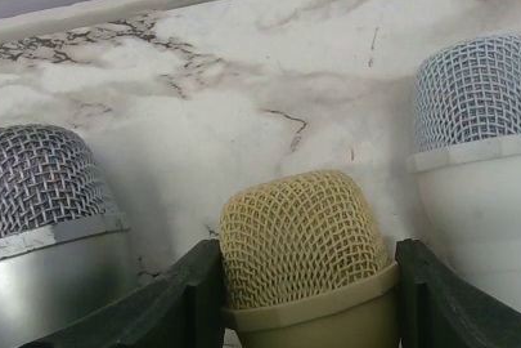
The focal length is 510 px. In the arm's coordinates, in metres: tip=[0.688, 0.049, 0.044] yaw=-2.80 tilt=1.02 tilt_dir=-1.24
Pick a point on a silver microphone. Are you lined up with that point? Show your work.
Silver microphone: pixel (17, 222)
Where the gripper would land if it went straight down: (314, 252)
Error right in the image ≈ -0.073 m
Error up in the image ≈ 0.007 m
Image right, in the arm's axes = (cos(yaw), sin(yaw)) = (cos(-2.80), sin(-2.80)) = (-0.942, -0.335)
Image up, in the arm's axes = (-sin(yaw), cos(yaw)) = (0.335, -0.942)
Move = error right × image right + error up × image up = -0.073 × (-0.942, -0.335) + 0.007 × (0.335, -0.942) = (0.071, 0.018) m
Goal = tip + move = (0.688, 0.049) + (0.071, 0.018) = (0.759, 0.067) m
Length of the move = √(0.071² + 0.018²) = 0.073 m
Lined up (within 0.02 m)? 0.073 ≥ 0.02, so no
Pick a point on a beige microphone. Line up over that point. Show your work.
Beige microphone: pixel (302, 230)
Where the gripper would land if it went straight down: (314, 252)
Error right in the image ≈ -0.001 m
Error up in the image ≈ 0.005 m
Image right, in the arm's axes = (cos(yaw), sin(yaw)) = (cos(-2.80), sin(-2.80)) = (-0.942, -0.335)
Image up, in the arm's axes = (-sin(yaw), cos(yaw)) = (0.335, -0.942)
Move = error right × image right + error up × image up = -0.001 × (-0.942, -0.335) + 0.005 × (0.335, -0.942) = (0.003, -0.004) m
Goal = tip + move = (0.688, 0.049) + (0.003, -0.004) = (0.691, 0.045) m
Length of the move = √(0.003² + (-0.004)²) = 0.005 m
Already lined up (within 0.02 m)? 0.005 < 0.02, so yes
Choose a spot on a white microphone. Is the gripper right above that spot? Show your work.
White microphone: pixel (493, 132)
Where the gripper would land if it went straight down: (314, 252)
Error right in the image ≈ 0.046 m
Error up in the image ≈ 0.029 m
Image right, in the arm's axes = (cos(yaw), sin(yaw)) = (cos(-2.80), sin(-2.80)) = (-0.942, -0.335)
Image up, in the arm's axes = (-sin(yaw), cos(yaw)) = (0.335, -0.942)
Move = error right × image right + error up × image up = 0.046 × (-0.942, -0.335) + 0.029 × (0.335, -0.942) = (-0.034, -0.043) m
Goal = tip + move = (0.688, 0.049) + (-0.034, -0.043) = (0.654, 0.006) m
Length of the move = √((-0.034)² + (-0.043)²) = 0.055 m
Lined up (within 0.02 m)? 0.055 ≥ 0.02, so no
